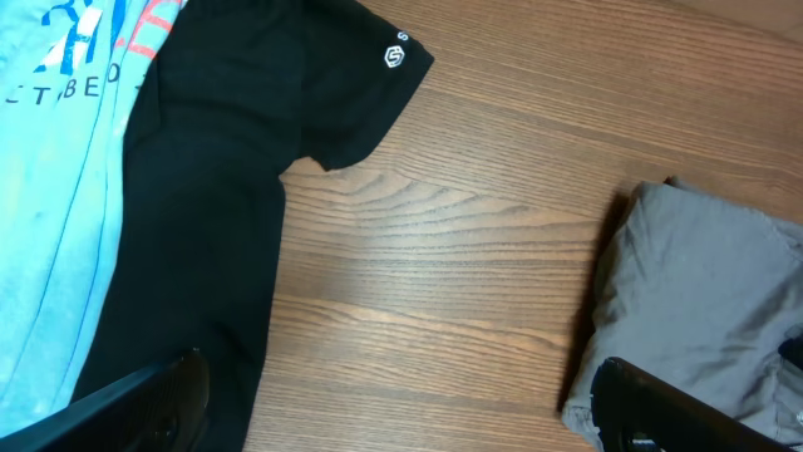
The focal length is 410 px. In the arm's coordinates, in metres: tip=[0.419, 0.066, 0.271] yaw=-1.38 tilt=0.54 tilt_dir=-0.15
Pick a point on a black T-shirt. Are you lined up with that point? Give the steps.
Black T-shirt: at (282, 79)
Going straight down, the gripper lands at: (340, 278)
Error right in the picture ~ -0.052 m
Error up in the picture ~ 0.168 m
Picture right, in the arm's axes = (cos(yaw), sin(yaw)) = (cos(-1.38), sin(-1.38)) = (0.190, -0.982)
Picture up, in the arm's axes = (-sin(yaw), cos(yaw)) = (0.982, 0.190)
Move = error right * picture right + error up * picture up = -0.052 * (0.190, -0.982) + 0.168 * (0.982, 0.190) = (0.155, 0.083) m
Target = tip + move = (0.419, 0.066) + (0.155, 0.083) = (0.574, 0.149) m
Length of the move = sqrt(0.155**2 + 0.083**2) = 0.176 m
Lined up (within 0.02 m)? 0.176 >= 0.02, so no
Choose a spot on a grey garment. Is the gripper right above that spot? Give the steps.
Grey garment: at (698, 284)
Going straight down, the gripper lands at: (340, 278)
Error right in the picture ~ 0.357 m
Error up in the picture ~ -0.007 m
Picture right, in the arm's axes = (cos(yaw), sin(yaw)) = (cos(-1.38), sin(-1.38)) = (0.190, -0.982)
Picture up, in the arm's axes = (-sin(yaw), cos(yaw)) = (0.982, 0.190)
Move = error right * picture right + error up * picture up = 0.357 * (0.190, -0.982) + (-0.007) * (0.982, 0.190) = (0.061, -0.352) m
Target = tip + move = (0.419, 0.066) + (0.061, -0.352) = (0.480, -0.286) m
Length of the move = sqrt(0.061**2 + (-0.352)**2) = 0.357 m
Lined up (within 0.02 m)? 0.357 >= 0.02, so no
